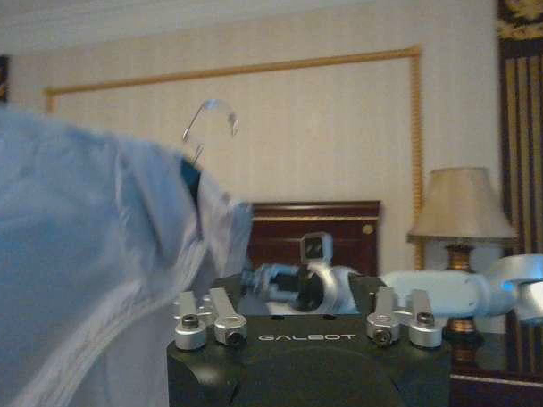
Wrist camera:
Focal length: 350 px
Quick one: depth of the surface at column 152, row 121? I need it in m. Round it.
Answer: 2.32 m.
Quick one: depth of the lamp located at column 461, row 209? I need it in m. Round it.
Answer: 1.46 m.
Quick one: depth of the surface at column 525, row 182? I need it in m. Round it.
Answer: 1.74 m.
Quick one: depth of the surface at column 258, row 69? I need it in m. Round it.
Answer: 2.14 m.
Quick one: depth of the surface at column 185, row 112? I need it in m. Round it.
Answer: 2.27 m.
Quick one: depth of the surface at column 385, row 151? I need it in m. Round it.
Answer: 1.93 m.
